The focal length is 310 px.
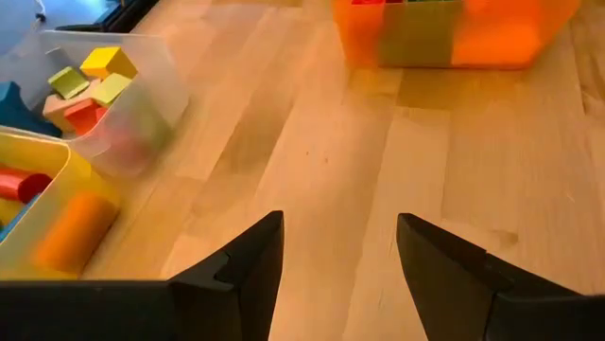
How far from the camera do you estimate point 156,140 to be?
289 mm

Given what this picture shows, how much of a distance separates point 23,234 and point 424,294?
0.238 metres

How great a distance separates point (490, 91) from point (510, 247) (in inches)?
5.49

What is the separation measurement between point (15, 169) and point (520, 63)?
0.461m

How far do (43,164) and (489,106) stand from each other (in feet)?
1.237

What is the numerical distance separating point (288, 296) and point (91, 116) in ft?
0.881

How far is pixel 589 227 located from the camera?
0.624ft

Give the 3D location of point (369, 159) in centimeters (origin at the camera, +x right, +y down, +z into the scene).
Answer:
(5.1, -1.1, 24.6)

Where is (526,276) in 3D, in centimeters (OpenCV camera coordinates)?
(4.5, 2.1, 6.2)

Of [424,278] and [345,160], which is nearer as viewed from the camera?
[424,278]

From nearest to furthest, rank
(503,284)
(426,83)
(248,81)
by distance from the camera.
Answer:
(503,284)
(426,83)
(248,81)

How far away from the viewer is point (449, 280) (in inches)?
2.81

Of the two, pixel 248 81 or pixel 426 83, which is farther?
pixel 248 81

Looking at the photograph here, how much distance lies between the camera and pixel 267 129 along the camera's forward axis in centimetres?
28.3

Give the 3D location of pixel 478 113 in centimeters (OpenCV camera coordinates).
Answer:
(14.3, -5.0, 25.1)

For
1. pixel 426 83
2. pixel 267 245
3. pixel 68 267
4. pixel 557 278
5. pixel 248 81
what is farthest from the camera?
pixel 248 81

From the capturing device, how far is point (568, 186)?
0.206 metres

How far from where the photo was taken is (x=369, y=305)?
0.620 ft

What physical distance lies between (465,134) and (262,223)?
0.686 ft

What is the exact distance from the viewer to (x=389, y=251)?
0.670 feet

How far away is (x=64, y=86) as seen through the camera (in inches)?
13.33

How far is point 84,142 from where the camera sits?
0.225 m
